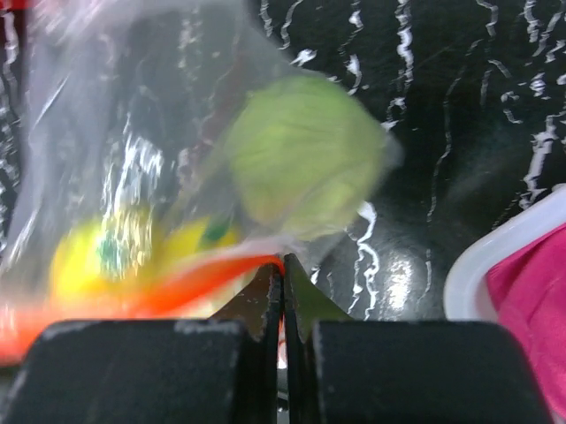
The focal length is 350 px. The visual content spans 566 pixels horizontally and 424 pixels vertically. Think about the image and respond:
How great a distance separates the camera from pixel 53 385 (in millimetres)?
31

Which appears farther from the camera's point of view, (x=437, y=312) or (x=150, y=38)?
(x=150, y=38)

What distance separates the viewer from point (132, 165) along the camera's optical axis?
34.5 cm

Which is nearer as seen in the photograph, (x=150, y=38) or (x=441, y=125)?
(x=441, y=125)

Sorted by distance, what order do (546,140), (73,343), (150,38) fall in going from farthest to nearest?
(150,38) → (546,140) → (73,343)

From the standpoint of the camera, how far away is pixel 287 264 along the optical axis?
128mm

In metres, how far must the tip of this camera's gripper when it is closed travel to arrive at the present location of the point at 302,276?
0.036

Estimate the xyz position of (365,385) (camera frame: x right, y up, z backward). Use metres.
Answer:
(0.007, -0.015, -0.031)

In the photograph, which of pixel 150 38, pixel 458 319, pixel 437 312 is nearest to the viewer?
pixel 458 319

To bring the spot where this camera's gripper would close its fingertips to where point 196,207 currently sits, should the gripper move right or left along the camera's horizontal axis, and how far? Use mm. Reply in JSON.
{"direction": "left", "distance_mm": 81}

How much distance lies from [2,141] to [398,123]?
467 millimetres

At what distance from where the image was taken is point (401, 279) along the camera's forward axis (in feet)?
0.930

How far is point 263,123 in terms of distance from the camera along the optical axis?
0.940 ft

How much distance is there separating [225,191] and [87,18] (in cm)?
22.3

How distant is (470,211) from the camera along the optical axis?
25.6cm

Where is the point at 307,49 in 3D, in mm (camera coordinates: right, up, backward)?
(17, 134, -277)

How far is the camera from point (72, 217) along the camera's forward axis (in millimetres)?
366

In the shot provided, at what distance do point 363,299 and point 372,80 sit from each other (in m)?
0.179

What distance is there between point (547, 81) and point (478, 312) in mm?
166

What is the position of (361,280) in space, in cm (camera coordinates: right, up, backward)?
(6.4, -5.5, -29.5)

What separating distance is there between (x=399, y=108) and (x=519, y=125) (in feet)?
0.268

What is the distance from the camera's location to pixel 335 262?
301mm

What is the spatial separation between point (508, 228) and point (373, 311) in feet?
0.526

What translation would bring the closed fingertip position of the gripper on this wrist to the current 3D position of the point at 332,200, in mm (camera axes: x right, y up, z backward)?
(39, 31, -129)

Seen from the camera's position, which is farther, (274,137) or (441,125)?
(274,137)

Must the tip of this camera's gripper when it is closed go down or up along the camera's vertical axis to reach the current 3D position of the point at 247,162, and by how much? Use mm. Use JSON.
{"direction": "up", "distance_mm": 64}

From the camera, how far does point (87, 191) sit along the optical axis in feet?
1.193
